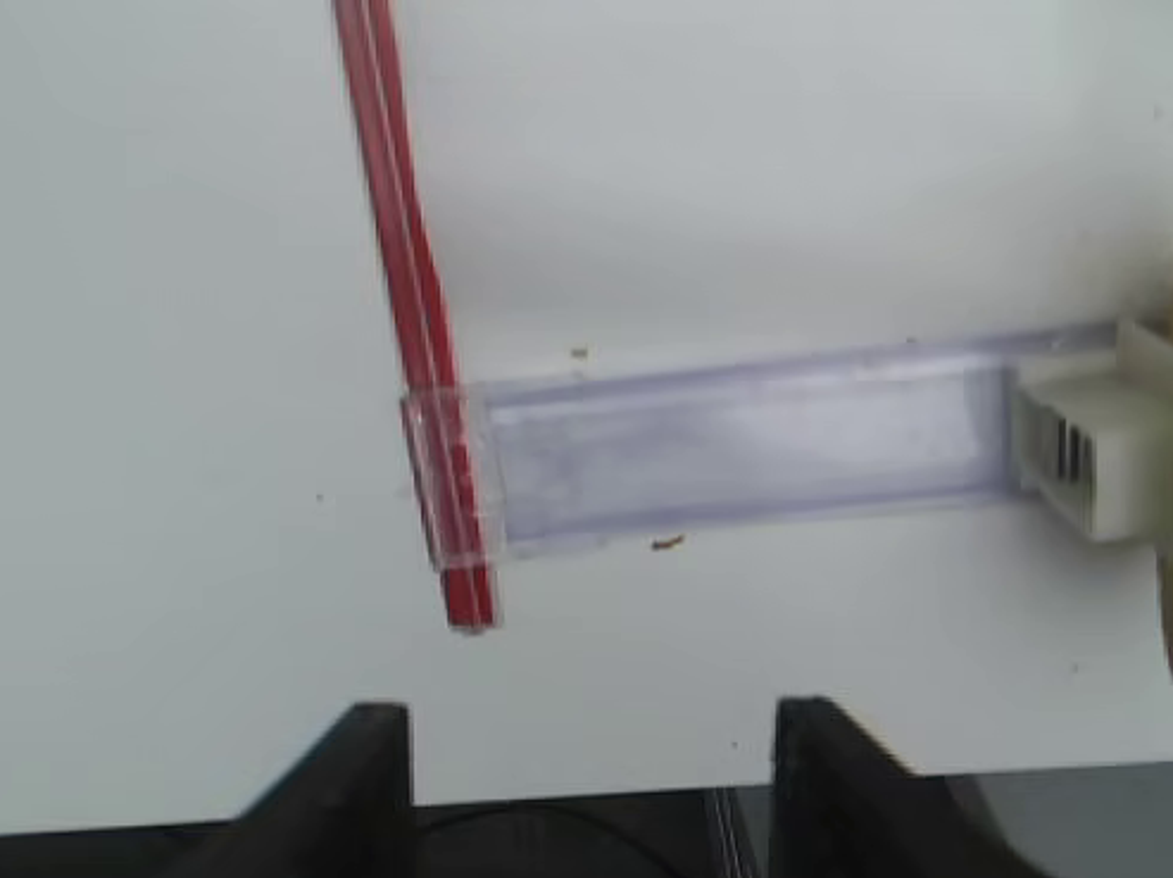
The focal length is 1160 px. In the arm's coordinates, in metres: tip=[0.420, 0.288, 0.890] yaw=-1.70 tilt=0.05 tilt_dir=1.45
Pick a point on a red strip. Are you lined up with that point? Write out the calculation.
Red strip: at (369, 46)
Spot straight below the gripper: (615, 424)
Offset right in the image: about -0.046 m
Offset up in the image: about 0.072 m
Image right, in the arm's axes = (cos(yaw), sin(yaw)) = (cos(-1.70), sin(-1.70)) = (-0.129, -0.992)
Image up, in the arm's axes = (-sin(yaw), cos(yaw)) = (0.992, -0.129)
Move = offset right * image right + offset up * image up = -0.046 * (-0.129, -0.992) + 0.072 * (0.992, -0.129) = (0.077, 0.036) m
Target = tip + move = (0.420, 0.288) + (0.077, 0.036) = (0.497, 0.324) m
Length of the move = sqrt(0.077^2 + 0.036^2) = 0.085 m
Lined up (within 0.02 m)? 0.085 >= 0.02, so no
